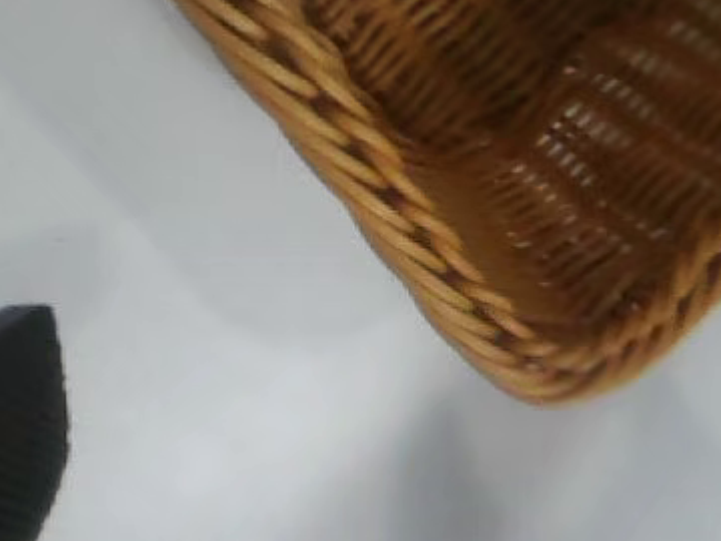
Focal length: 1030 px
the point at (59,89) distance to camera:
27 cm.
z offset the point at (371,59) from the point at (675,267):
4 cm.
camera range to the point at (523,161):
28 cm.
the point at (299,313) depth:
31 cm.
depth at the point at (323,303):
31 cm.
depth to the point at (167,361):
30 cm.
